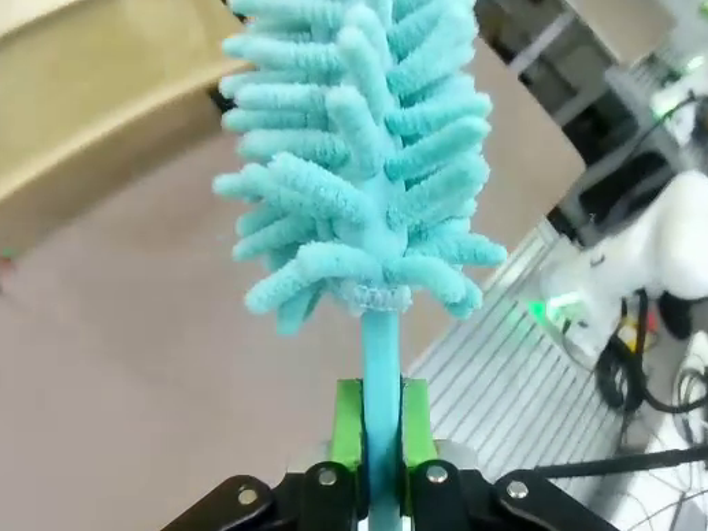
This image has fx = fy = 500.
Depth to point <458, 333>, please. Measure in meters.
about 0.886 m
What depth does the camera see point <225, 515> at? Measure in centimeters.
about 9.4 cm
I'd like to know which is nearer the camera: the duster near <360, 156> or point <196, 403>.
the duster near <360, 156>
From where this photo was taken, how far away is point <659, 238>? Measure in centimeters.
about 76.5 cm
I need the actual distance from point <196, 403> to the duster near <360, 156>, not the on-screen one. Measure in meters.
about 0.500 m
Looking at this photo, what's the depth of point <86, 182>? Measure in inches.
about 22.2 in
